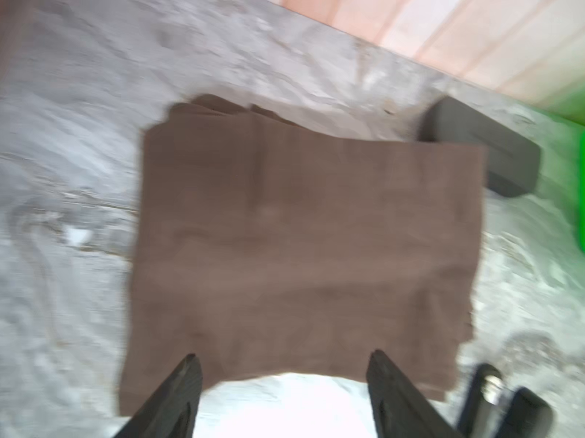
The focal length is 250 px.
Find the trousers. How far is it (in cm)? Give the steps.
Location: (301, 246)
Edges: (134, 252), (472, 284)
Apparent size = √((472 − 134)² + (284 − 252)²) = 340 px
Actual size ≈ 35.2 cm
Distance from the camera = focal length × actual size / apparent size = 250 × 35.2 / 340 = 25.9 cm
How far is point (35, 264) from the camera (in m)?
0.22
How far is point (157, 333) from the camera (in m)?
0.23
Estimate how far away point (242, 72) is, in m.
0.28
